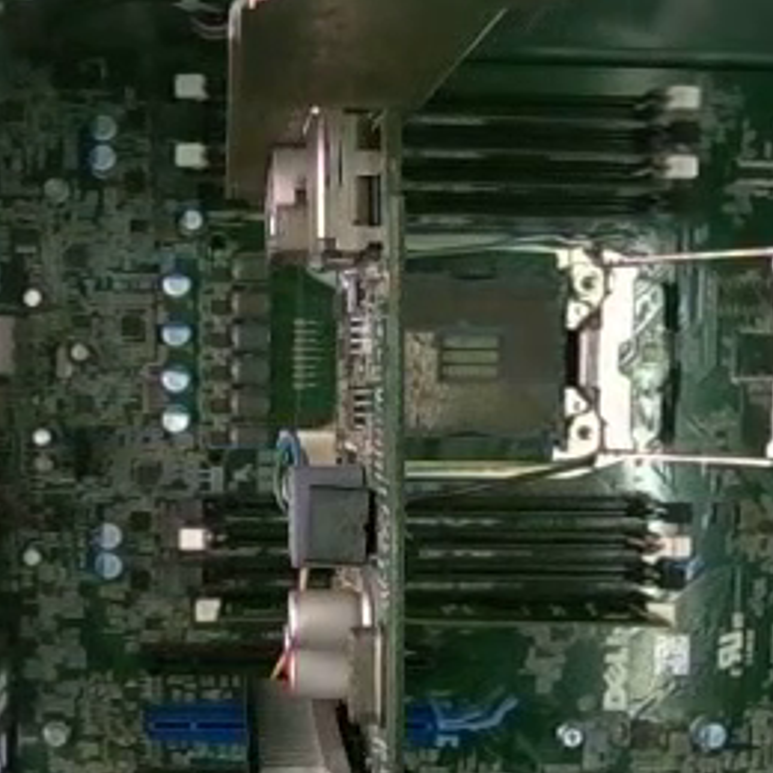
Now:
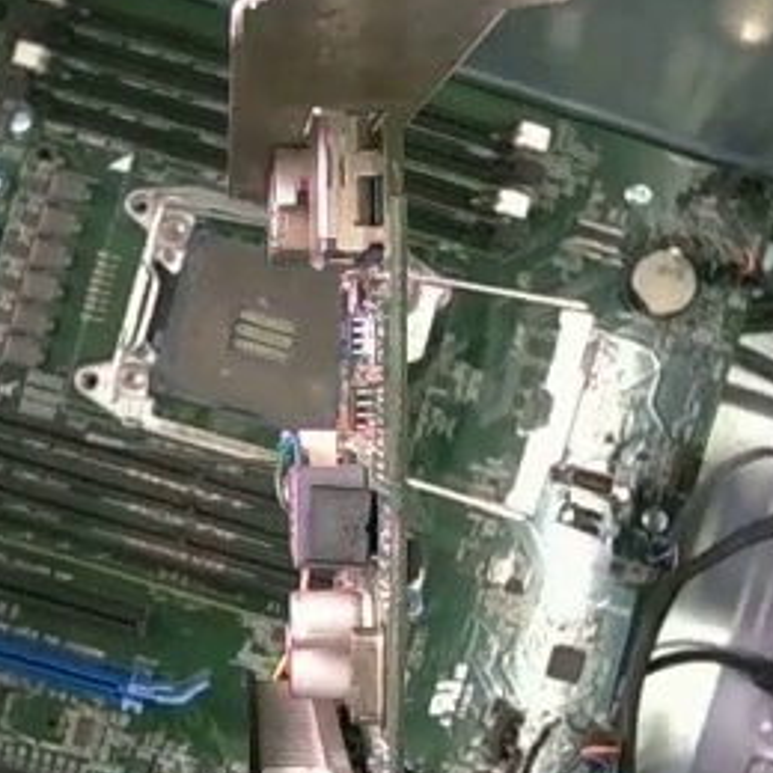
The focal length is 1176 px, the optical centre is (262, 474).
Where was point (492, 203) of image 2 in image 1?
[656, 172]
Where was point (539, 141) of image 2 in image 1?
[691, 100]
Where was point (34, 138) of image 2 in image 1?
[204, 230]
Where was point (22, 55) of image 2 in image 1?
[182, 156]
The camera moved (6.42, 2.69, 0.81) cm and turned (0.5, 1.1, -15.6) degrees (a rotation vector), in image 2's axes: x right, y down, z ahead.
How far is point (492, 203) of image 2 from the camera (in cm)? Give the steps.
In image 1: (656, 172)
Lens distortion: small
With the camera's turn undone = (656, 172) rotated by (-0.5, -1.1, 15.6) degrees = (695, 298)
Disparity in x = 695 - 492 = 203 px
Pixels from centre = 695 - 262 = 433 px
Depth = (focal length * move right - pixels from centre * move ahead) / disparity = (1176 * 6.42 - 433 * 0.81) / 203 = (7549.92 - 350.73) / 203 = 7199.19 / 203 = 35.5 cm
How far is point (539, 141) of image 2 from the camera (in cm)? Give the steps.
In image 1: (691, 100)
Lens distortion: small
With the camera's turn undone = (691, 100) rotated by (-0.5, -1.1, 15.6) degrees = (747, 239)
Disparity in x = 747 - 539 = 208 px
Pixels from centre = 747 - 262 = 485 px
Depth = (focal length * move right - pixels from centre * move ahead) / disparity = (1176 * 6.42 - 485 * 0.81) / 208 = (7549.92 - 392.85) / 208 = 7157.07 / 208 = 34.4 cm
